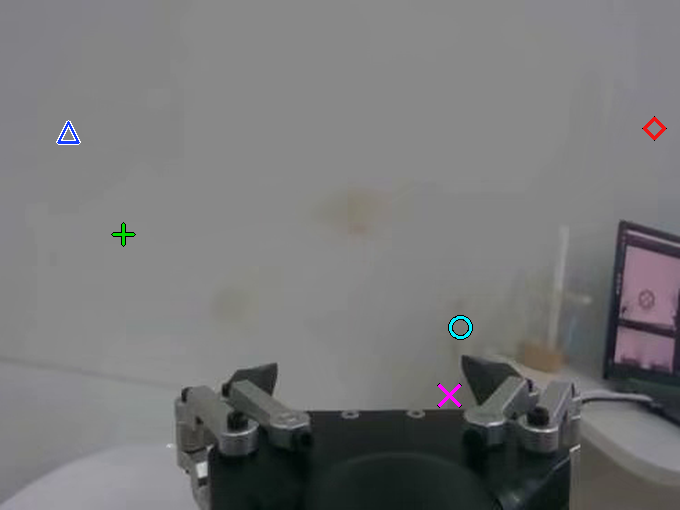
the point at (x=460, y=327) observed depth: 77 cm.
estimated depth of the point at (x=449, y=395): 78 cm.
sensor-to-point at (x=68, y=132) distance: 65 cm.
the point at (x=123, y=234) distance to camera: 67 cm.
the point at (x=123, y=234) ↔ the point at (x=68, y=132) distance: 16 cm.
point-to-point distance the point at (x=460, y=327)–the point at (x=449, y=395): 12 cm.
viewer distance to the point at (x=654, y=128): 80 cm.
